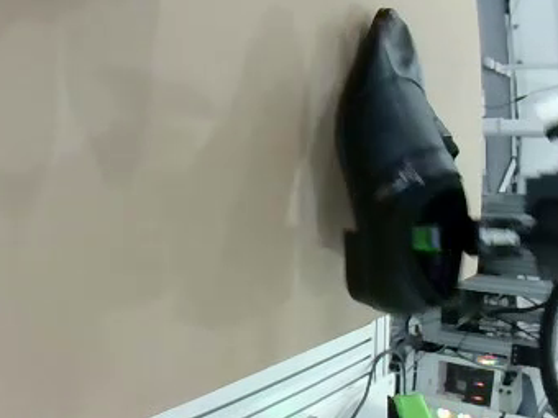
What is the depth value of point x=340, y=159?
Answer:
62 centimetres.
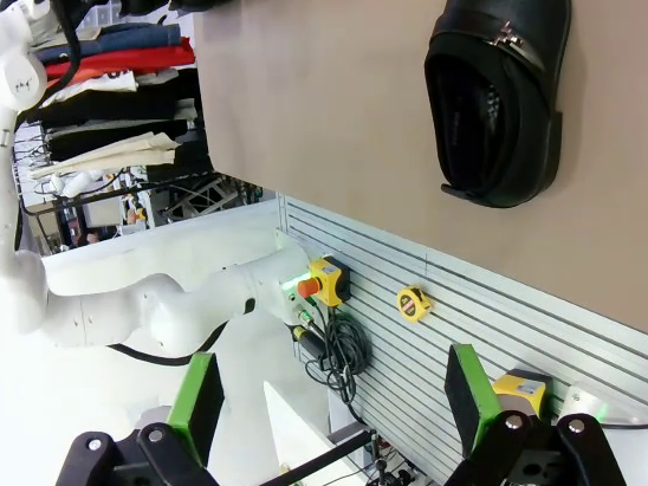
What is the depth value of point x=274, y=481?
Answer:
64 centimetres.
